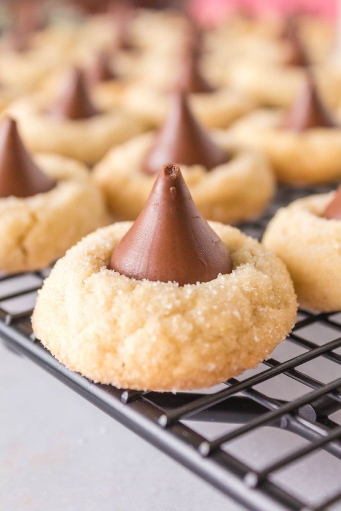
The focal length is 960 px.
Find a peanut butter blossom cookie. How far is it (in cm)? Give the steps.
Location: (166, 299)
Edges: (35, 311), (292, 286)
Span in pixels = √((292 - 35)² + (311 - 286)²) = 258 px
True span ≈ 4.7 cm
Depth = focal length · true span / span in pixels = 960 · 4.7 / 258 = 17.5 cm
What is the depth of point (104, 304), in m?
0.172
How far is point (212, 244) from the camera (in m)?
0.180
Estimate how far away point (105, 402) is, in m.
0.165
